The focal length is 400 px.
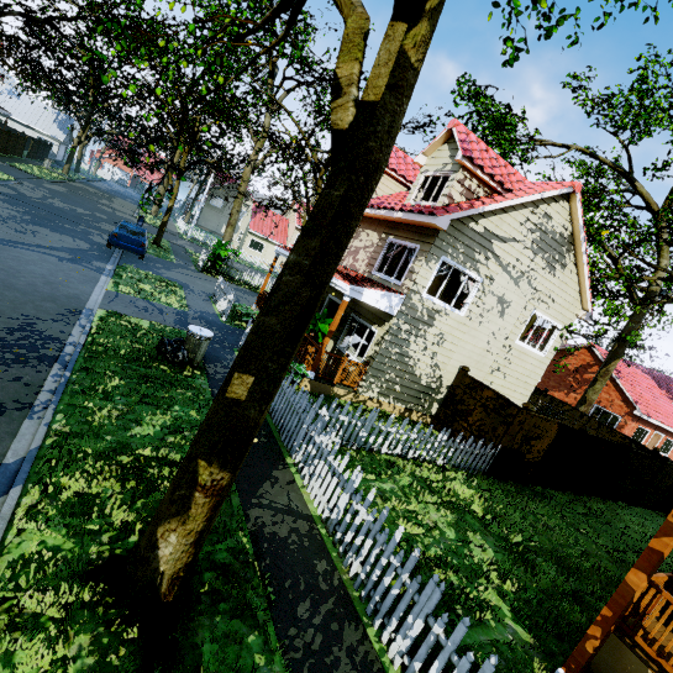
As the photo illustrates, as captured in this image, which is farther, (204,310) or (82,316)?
(204,310)

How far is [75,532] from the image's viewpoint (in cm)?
446

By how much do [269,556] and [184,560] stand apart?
5.69 ft

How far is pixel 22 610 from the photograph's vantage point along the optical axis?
3524 mm

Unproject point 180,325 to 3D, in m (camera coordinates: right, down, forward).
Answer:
(-5.10, -0.36, 12.87)

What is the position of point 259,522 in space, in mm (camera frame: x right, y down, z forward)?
(-1139, 2769, 5829)

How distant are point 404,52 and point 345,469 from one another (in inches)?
289

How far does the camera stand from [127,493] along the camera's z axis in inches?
203

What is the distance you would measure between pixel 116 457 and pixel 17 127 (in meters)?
65.7

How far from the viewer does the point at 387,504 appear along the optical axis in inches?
304

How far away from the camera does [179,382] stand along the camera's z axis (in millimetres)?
9035

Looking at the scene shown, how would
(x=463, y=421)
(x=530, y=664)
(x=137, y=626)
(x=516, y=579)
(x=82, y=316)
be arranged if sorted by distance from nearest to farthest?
(x=137, y=626), (x=530, y=664), (x=516, y=579), (x=82, y=316), (x=463, y=421)

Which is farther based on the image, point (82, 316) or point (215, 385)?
point (82, 316)

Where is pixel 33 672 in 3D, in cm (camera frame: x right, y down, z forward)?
(-246, 273, 315)

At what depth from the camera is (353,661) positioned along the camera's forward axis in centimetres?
442

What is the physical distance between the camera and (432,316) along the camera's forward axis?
42.8 ft

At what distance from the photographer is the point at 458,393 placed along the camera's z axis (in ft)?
46.1

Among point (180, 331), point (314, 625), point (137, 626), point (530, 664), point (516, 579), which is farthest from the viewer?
point (180, 331)

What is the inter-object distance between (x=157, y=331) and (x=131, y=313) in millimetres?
1414

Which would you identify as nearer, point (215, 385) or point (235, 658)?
point (235, 658)

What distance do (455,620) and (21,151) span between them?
53624mm

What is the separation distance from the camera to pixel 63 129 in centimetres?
5354

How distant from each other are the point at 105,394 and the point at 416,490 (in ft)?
22.2
